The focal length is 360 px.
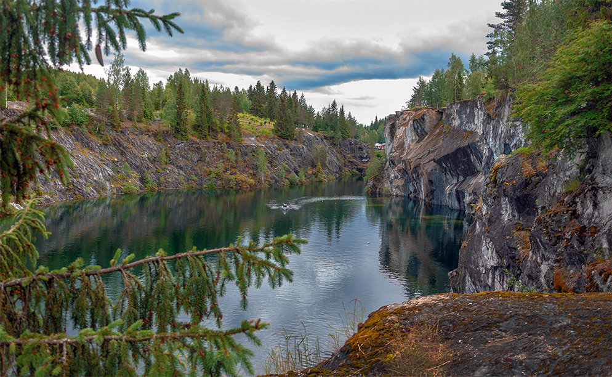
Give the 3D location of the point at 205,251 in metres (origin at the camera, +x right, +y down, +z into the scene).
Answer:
(-1.59, 0.99, 5.71)

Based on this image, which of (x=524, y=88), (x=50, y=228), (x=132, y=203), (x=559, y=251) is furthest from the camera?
(x=132, y=203)

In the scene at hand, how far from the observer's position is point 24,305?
16.5ft

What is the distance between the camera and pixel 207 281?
18.3 feet

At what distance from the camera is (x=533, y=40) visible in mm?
44312

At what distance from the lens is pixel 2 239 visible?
6.57 m

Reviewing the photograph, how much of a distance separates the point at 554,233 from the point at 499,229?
7.33m

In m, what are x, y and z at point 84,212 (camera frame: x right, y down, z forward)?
(-39.17, 4.29, 63.72)

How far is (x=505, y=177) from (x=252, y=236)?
36295 millimetres

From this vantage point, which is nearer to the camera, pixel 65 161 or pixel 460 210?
pixel 65 161

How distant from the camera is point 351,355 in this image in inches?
313

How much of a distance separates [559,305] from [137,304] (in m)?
8.40

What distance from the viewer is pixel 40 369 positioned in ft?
12.5

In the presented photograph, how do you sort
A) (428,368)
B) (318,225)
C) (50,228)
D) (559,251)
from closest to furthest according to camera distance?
(428,368) < (559,251) < (50,228) < (318,225)

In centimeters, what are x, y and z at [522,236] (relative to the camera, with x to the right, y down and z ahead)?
(1323, 292, 2206)

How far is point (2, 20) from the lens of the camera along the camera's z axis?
14.1 ft

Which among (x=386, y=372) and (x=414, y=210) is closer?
(x=386, y=372)

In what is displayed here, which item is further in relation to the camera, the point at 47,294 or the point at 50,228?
the point at 50,228

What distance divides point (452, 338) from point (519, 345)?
4.09ft

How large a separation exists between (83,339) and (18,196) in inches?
90.8

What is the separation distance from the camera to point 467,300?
29.7 feet

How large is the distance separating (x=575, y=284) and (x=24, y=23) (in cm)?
1725

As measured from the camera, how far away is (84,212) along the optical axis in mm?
63781
